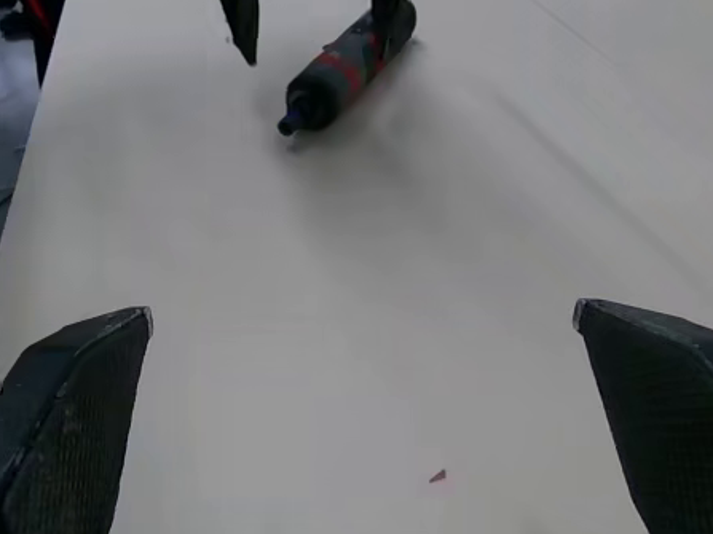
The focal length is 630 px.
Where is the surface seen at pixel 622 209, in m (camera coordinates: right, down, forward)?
(0.128, -0.027, 0.311)

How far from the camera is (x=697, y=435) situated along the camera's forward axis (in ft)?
0.246

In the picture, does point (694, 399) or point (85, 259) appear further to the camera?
point (85, 259)

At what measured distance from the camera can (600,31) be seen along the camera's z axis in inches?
18.45

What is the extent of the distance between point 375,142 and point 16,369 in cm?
29.6

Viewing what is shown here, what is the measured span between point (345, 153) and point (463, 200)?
0.232ft

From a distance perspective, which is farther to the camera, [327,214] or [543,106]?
[543,106]

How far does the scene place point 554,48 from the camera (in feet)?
1.454

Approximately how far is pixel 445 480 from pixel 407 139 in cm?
20.6

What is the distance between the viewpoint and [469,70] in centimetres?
41.5

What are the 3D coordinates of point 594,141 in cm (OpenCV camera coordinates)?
(13.1, -6.9, 35.6)

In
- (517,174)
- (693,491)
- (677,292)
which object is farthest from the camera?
(517,174)

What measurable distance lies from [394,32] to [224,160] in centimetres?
15.5

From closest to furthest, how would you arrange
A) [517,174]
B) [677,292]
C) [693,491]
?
[693,491], [677,292], [517,174]

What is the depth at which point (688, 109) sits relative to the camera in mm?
386

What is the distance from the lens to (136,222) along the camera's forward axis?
296mm

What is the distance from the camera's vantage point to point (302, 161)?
335 millimetres

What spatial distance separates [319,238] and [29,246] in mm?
137

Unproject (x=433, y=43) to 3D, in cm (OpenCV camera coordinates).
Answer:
(5.4, -15.6, 44.5)

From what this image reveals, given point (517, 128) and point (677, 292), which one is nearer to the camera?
point (677, 292)

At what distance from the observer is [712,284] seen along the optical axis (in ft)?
0.901

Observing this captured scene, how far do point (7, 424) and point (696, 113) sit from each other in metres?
0.411

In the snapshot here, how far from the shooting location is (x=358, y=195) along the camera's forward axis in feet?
1.031
